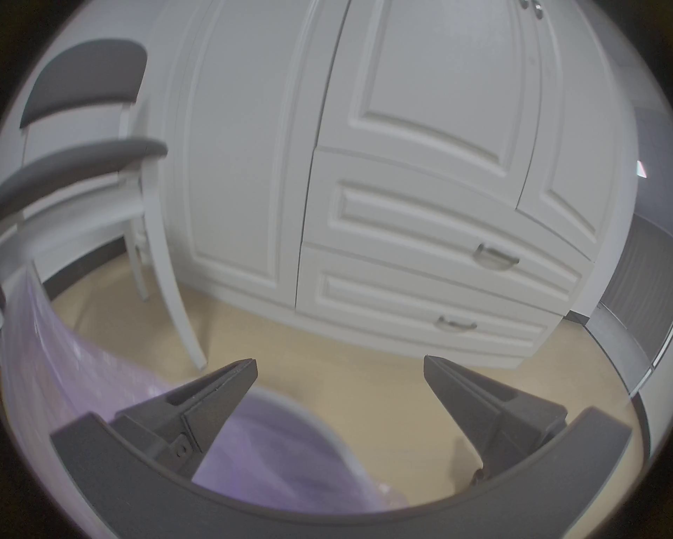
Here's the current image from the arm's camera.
Q: What depth would a depth sensor at the camera report for point (221, 270)?
A: 45.1 cm
Q: For this image, is the camera closer to point (345, 232) or not, when compared with point (280, 413)? Answer yes or no.
A: no
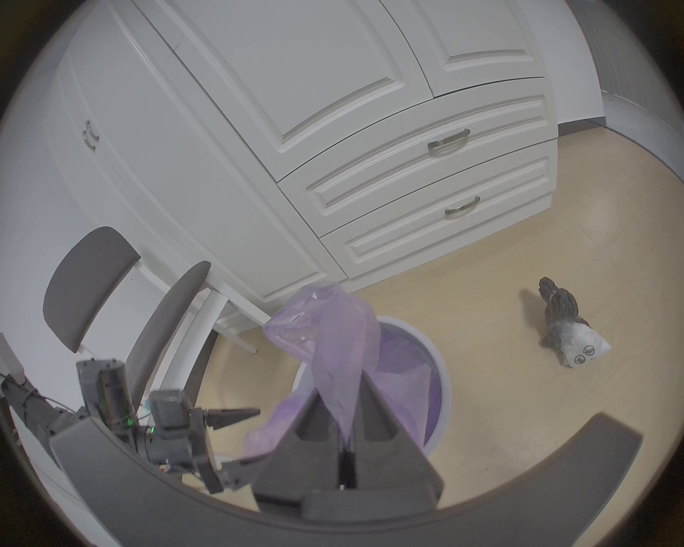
Q: What depth would a depth sensor at the camera report for point (492, 267)?
A: 44.3 cm
Q: For this image, is the camera closer to point (504, 287) or not, when compared with point (418, 149)? Answer yes or no.
A: no
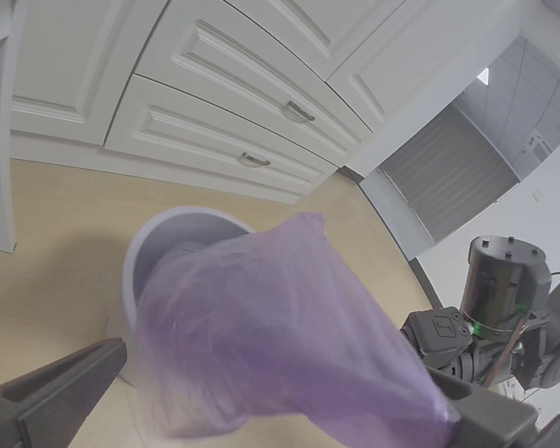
Q: What depth would a depth sensor at the camera report for point (420, 285)?
A: 203.0 cm
Q: For this image, is the camera closer to point (248, 123) or not, when compared with point (114, 262)? Answer yes or no.
A: no
